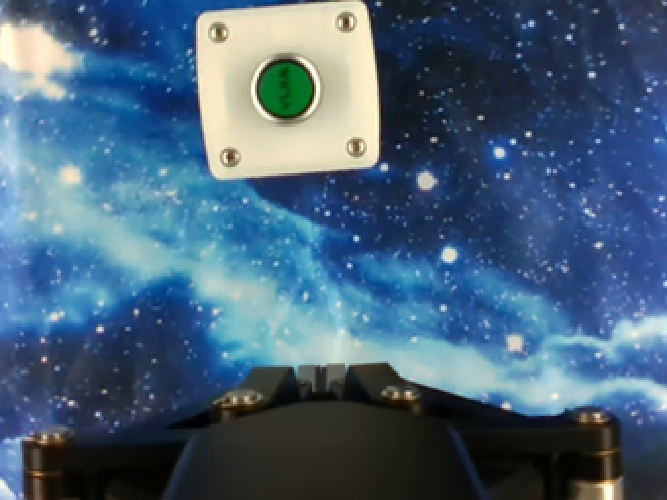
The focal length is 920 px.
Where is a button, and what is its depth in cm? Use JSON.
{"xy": [286, 84], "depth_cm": 36.4}
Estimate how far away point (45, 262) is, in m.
0.452
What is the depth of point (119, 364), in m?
0.455
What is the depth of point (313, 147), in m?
0.377
